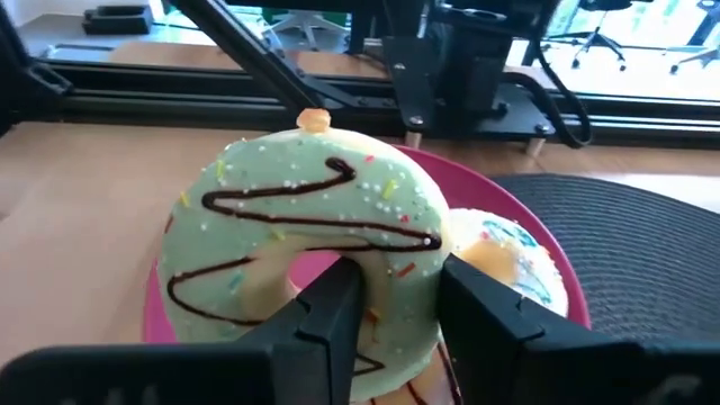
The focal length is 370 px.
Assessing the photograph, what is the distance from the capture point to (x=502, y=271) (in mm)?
148

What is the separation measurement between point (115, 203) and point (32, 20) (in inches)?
126.25

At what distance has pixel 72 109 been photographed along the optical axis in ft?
0.924

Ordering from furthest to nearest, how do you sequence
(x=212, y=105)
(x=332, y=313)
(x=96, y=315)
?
(x=212, y=105) → (x=96, y=315) → (x=332, y=313)

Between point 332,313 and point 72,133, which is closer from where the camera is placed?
point 332,313

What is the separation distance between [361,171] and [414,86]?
0.257 m

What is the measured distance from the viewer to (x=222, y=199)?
0.091m

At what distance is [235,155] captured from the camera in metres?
0.095

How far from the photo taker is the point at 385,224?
9.1 centimetres

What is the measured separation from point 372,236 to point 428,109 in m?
0.227

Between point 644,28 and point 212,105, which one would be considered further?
point 644,28

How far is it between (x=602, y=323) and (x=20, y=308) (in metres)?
0.287

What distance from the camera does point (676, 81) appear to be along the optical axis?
41.9 cm

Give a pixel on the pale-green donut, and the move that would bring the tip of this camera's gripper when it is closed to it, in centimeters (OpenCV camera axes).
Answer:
(304, 242), offset (-2.6, -0.9, -1.5)

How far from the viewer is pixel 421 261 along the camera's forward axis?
0.304ft

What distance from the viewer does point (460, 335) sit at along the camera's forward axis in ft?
0.272

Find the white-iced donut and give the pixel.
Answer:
[506, 253]

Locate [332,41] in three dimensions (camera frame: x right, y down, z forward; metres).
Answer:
(-0.207, -0.996, 2.221)

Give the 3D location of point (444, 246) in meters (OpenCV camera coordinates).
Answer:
(0.021, 0.011, 0.096)
